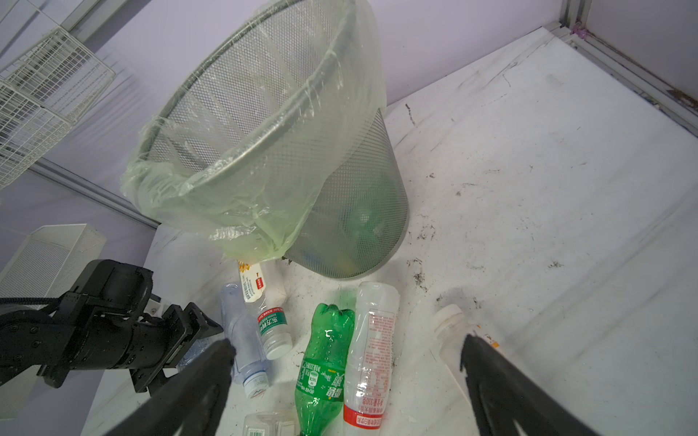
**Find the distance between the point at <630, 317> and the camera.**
About 24.2 centimeters.

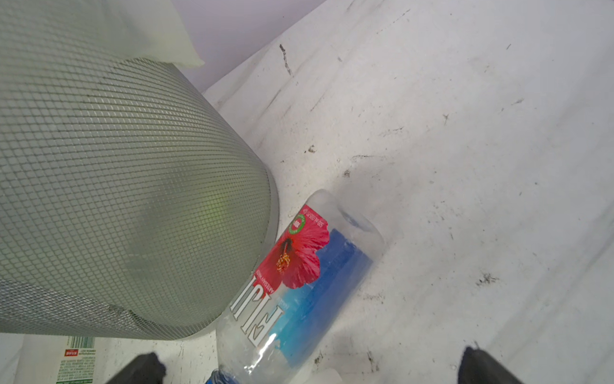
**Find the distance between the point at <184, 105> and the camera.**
About 23.3 centimeters.

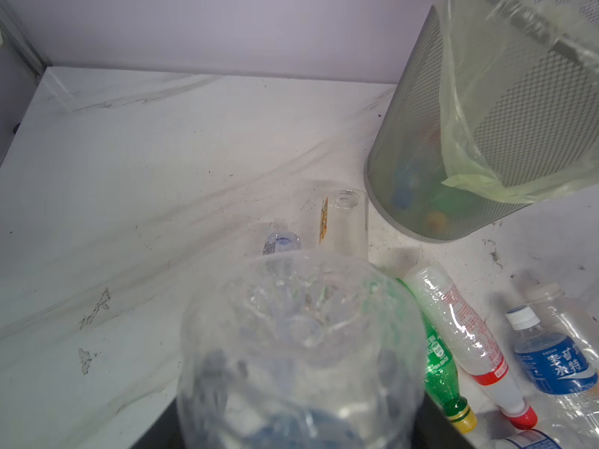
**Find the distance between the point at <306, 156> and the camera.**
About 44.6 centimeters.

